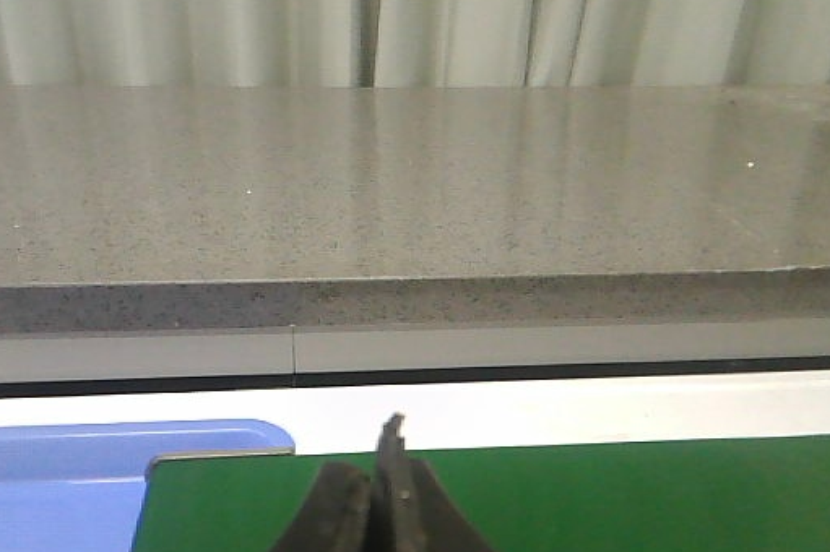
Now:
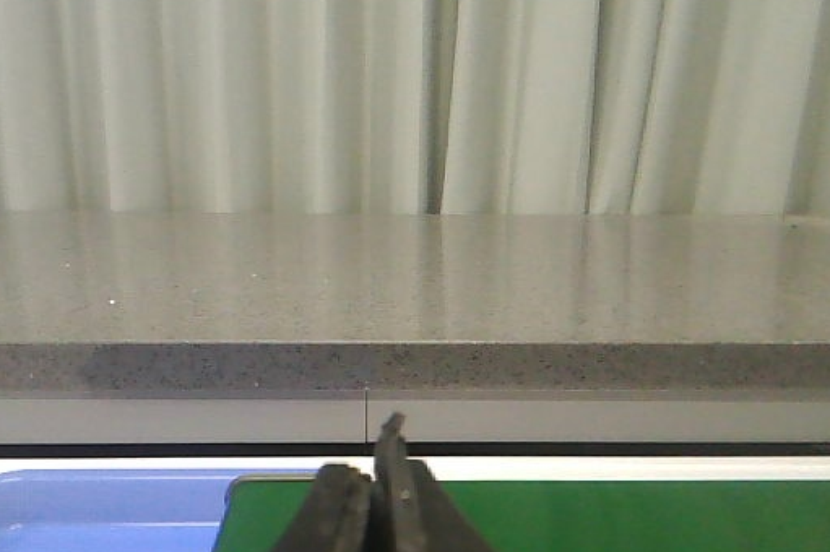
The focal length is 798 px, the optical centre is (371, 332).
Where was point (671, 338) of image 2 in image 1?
[597, 268]
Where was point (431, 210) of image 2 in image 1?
[363, 81]
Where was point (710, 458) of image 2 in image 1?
[628, 380]
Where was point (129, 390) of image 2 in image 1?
[41, 332]
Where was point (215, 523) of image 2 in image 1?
[136, 481]
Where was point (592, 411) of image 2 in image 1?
[517, 340]
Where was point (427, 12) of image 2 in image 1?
out of view
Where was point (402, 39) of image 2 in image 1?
out of view
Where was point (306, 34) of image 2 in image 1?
out of view
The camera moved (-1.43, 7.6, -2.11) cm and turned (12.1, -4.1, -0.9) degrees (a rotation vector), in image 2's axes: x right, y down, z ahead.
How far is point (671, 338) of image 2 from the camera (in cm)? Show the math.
In image 1: (597, 268)
Lens distortion: small
Without the rotation = (597, 268) rotated by (-12.1, 4.1, 0.9) degrees = (661, 442)
Shift in y = 442 - 338 = 104 px
Pixels from centre = 442 - 332 = 110 px
Depth = (focal length · move down - pixels from centre · move ahead) / shift = (798 · 7.6 - 110 · (-2.11)) / 104 = (6064.8 - (-232.1)) / 104 = 6296.9 / 104 = 60.5 cm
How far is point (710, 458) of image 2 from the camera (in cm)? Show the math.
In image 1: (628, 380)
Lens distortion: small
Without the rotation = (628, 380) rotated by (-12.1, 4.1, 0.9) degrees = (702, 563)
Shift in y = 563 - 458 = 105 px
Pixels from centre = 563 - 332 = 231 px
Depth = (focal length · move down - pixels from centre · move ahead) / shift = (798 · 7.6 - 231 · (-2.11)) / 105 = (6064.8 - (-487.41)) / 105 = 6552.21 / 105 = 62.4 cm
